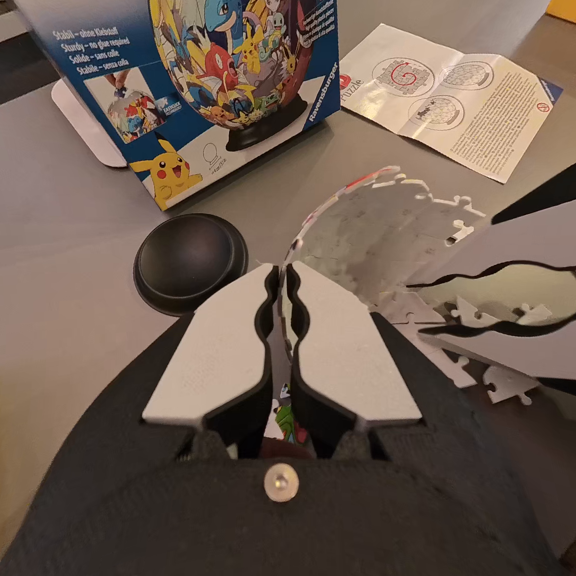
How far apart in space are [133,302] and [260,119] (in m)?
0.177

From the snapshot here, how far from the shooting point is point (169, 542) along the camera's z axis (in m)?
0.042

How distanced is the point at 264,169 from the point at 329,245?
0.132 m

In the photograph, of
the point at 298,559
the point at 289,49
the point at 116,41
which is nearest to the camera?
the point at 298,559

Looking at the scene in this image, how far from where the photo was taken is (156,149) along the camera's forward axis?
0.646ft

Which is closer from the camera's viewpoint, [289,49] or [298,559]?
[298,559]

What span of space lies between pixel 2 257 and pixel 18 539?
275 mm

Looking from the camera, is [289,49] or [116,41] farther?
[289,49]

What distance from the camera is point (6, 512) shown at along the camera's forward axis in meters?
0.164

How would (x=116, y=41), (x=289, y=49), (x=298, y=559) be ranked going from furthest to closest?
(x=289, y=49) → (x=116, y=41) → (x=298, y=559)

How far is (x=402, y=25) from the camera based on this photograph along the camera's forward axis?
0.335m

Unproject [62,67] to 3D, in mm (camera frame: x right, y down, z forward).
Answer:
(-121, -118, 147)

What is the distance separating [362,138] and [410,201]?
14.7cm

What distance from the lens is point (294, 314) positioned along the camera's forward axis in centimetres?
10.1

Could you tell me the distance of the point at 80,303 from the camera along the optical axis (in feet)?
0.699

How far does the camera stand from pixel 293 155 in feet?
0.867

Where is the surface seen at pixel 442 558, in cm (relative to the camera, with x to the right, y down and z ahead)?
(2.2, 3.9, 4.1)

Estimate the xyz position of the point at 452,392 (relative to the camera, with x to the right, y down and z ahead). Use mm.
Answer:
(40, 25, 69)

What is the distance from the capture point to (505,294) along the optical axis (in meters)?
0.208

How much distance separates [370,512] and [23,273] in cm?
29.3

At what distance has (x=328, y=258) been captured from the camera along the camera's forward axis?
0.574 feet

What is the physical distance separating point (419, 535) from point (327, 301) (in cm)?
6.5
